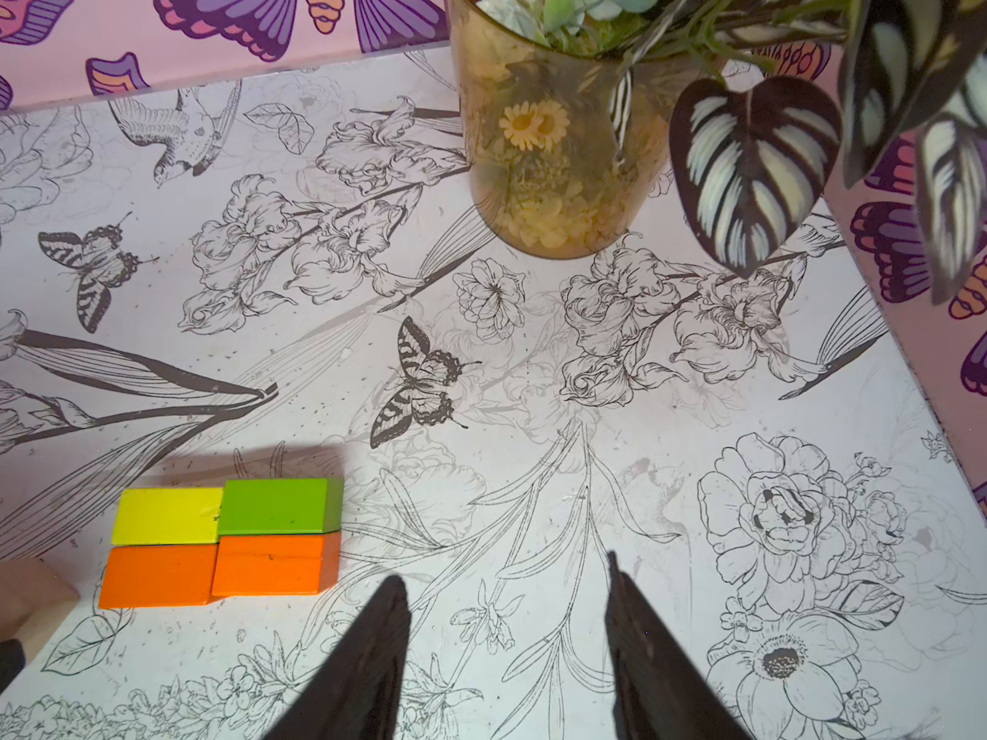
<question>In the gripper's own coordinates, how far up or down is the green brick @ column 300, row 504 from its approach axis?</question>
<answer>93 millimeters down</answer>
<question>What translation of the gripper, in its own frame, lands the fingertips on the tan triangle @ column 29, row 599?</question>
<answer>274 millimeters to the left, 132 millimeters down, 91 millimeters forward</answer>
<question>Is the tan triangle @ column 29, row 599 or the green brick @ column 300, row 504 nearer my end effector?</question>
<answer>The green brick</answer>
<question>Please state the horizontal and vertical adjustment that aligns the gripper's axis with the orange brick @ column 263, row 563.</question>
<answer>140 millimeters to the left, 114 millimeters down</answer>
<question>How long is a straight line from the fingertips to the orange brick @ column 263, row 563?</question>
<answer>207 millimeters</answer>
